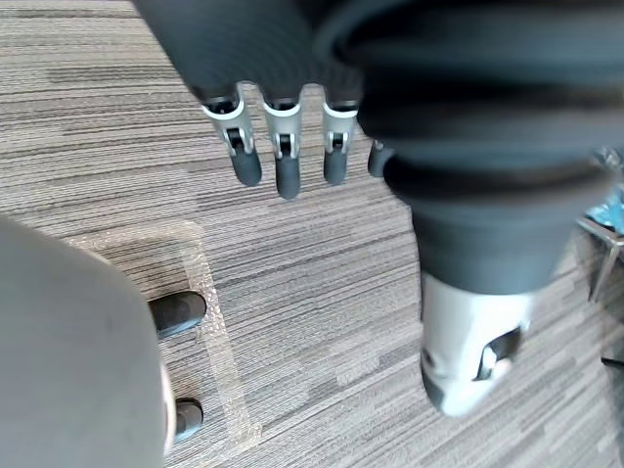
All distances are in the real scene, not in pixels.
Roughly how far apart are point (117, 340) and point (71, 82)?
1.863 ft

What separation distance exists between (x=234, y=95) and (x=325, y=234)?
0.57 metres

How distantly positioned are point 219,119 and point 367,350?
64.4cm

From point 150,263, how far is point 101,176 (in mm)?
170

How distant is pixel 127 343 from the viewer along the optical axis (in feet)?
0.59

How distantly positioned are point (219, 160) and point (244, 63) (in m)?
0.57

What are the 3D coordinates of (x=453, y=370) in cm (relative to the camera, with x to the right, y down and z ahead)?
(4.3, 4.1, 8.7)

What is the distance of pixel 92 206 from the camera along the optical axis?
1.687 ft

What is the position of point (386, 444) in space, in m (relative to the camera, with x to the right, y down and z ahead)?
(0.167, 0.469, 0.644)

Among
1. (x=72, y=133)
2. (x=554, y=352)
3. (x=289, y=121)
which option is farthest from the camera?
(x=554, y=352)

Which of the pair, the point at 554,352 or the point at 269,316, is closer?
the point at 269,316

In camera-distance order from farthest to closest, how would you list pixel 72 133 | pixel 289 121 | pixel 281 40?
pixel 72 133
pixel 289 121
pixel 281 40

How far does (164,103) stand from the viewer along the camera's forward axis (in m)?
0.58

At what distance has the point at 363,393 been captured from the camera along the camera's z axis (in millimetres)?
641

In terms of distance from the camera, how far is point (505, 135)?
0.159ft

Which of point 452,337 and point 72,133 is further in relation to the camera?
point 72,133

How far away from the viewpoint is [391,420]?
656 mm

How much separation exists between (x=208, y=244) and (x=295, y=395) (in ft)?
1.14

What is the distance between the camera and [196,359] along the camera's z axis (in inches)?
21.17

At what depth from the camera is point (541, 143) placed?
0.05 m

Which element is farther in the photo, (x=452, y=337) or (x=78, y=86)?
(x=78, y=86)

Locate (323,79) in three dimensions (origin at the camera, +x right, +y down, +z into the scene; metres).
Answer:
(0.003, -0.041, 0.080)

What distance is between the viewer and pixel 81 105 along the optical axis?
53.0 cm
